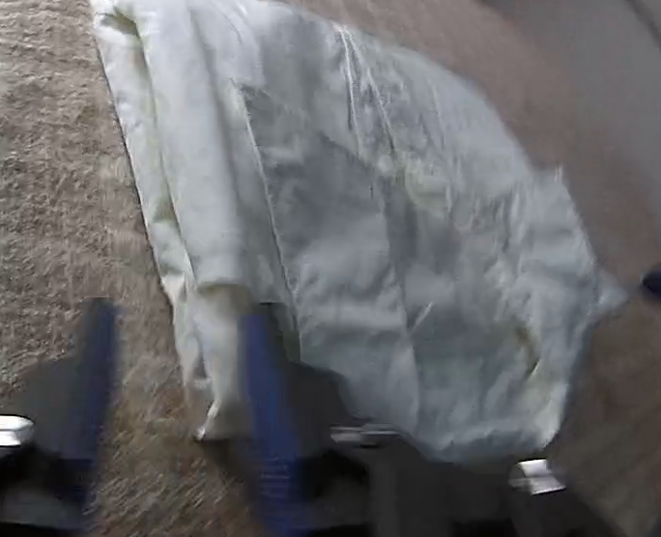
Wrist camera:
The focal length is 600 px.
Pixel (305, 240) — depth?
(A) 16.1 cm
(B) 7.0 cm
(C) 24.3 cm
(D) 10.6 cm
C
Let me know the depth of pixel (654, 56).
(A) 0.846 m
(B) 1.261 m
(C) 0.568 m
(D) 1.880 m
B
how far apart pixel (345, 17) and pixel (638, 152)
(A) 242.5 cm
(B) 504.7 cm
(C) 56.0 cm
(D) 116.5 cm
D
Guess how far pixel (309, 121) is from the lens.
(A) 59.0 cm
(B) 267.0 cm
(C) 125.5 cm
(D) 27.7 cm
D
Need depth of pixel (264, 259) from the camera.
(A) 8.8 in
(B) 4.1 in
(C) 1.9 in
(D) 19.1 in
A
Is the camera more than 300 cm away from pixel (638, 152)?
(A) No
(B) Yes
A
